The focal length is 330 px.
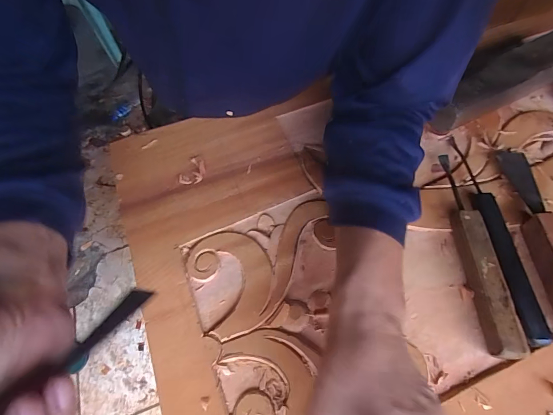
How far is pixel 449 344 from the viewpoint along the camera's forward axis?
11.67 inches

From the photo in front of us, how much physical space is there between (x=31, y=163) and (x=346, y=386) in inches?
11.34

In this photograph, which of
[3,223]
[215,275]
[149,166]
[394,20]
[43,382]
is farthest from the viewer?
[149,166]

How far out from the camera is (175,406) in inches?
10.96

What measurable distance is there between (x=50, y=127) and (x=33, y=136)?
0.066 feet

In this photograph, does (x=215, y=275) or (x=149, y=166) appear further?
(x=149, y=166)

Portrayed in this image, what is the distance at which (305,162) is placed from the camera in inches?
15.92

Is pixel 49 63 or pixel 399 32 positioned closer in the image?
pixel 399 32

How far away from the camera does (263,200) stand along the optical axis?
381 mm

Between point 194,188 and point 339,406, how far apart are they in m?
0.269

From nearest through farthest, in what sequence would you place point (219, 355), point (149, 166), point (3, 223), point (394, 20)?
point (3, 223) → point (394, 20) → point (219, 355) → point (149, 166)

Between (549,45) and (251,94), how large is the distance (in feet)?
1.334

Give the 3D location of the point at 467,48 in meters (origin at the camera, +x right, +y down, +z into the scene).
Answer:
(0.161, -0.134, 0.274)

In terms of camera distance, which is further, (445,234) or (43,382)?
(445,234)

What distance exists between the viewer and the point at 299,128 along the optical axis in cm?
43.7

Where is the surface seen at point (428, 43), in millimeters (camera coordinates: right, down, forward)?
(123, -132, 262)

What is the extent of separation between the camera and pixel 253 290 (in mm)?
326

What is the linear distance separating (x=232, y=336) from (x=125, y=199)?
0.199 meters

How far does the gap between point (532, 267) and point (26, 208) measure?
448 millimetres

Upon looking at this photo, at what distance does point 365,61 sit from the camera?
29.8 centimetres

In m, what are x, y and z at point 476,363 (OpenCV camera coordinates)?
(0.177, 0.137, 0.285)

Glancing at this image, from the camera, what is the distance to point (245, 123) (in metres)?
0.440

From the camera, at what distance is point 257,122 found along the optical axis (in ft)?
1.442
